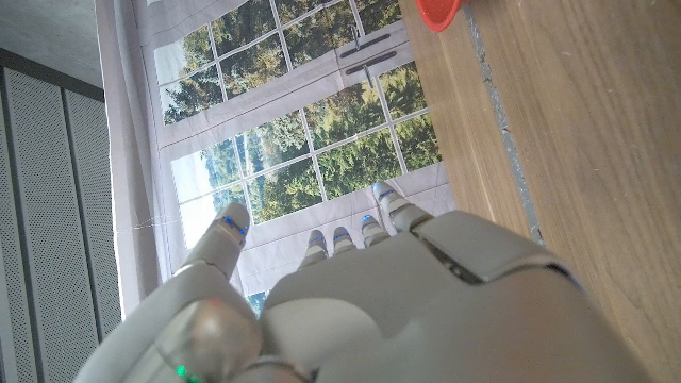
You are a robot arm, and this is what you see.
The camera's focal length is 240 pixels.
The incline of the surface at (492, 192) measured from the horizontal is 0 deg.
